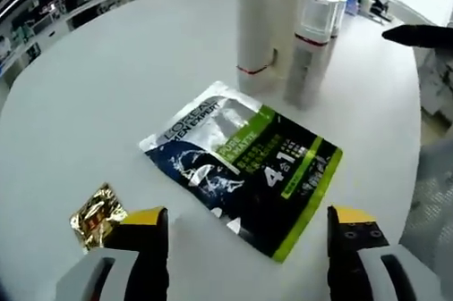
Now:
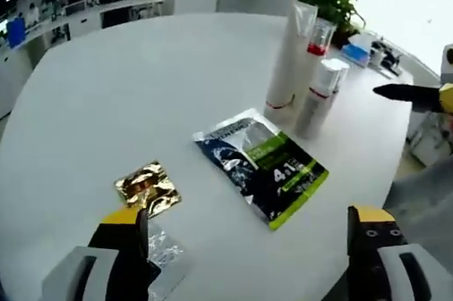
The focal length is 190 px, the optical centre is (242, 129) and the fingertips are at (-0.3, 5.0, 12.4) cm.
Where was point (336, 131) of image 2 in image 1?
[340, 91]
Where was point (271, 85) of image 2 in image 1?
[240, 40]
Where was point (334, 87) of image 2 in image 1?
[331, 29]
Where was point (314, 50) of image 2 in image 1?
out of view
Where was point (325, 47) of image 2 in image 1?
out of view
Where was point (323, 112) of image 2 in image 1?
[321, 68]
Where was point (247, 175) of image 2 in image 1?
[225, 187]
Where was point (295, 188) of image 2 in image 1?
[301, 188]
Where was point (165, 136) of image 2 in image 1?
[113, 149]
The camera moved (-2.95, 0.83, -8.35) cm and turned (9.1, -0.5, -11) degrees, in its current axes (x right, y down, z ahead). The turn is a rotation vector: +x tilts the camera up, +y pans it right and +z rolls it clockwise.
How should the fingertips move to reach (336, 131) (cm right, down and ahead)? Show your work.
Match in image 1: (340, 91)
Lens distortion: too large to triangulate
Estimated depth ≈ 31.4 cm
Right of the camera ≈ 16.8 cm
Down from the camera ≈ 0.4 cm
Offset = (right, down, depth) - fingertips = (16.8, 0.4, 31.4) - (-0.3, 5.0, 12.4) = (17.1, -4.6, 19.0) cm
Between the fingers? no
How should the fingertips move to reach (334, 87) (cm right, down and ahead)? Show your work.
Match in image 1: (331, 29)
Lens distortion: too large to triangulate
Estimated depth ≈ 23.1 cm
Right of the camera ≈ 12.3 cm
Down from the camera ≈ -5.7 cm
Offset = (right, down, depth) - fingertips = (12.3, -5.7, 23.1) - (-0.3, 5.0, 12.4) = (12.6, -10.7, 10.7) cm
Between the fingers? no
